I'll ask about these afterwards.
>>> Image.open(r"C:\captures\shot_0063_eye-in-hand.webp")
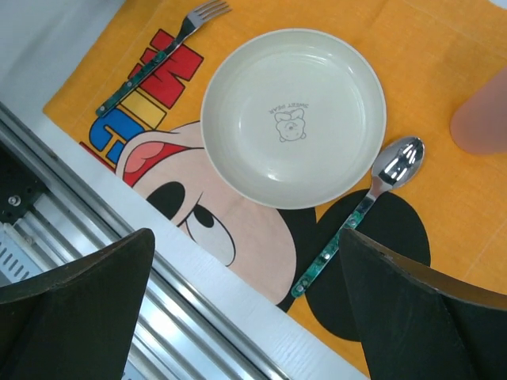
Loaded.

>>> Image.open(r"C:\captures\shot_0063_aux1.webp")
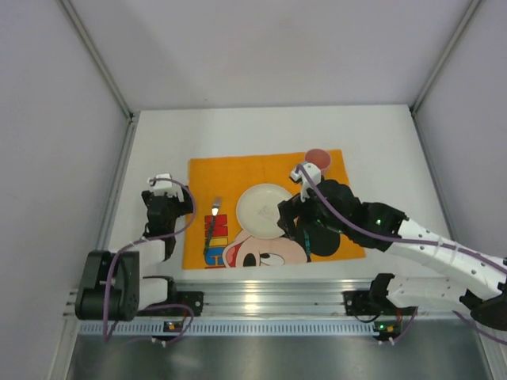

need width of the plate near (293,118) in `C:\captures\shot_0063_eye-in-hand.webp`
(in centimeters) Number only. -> 20.3
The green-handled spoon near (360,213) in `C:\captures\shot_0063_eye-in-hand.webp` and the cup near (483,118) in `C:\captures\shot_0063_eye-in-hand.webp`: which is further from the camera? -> green-handled spoon
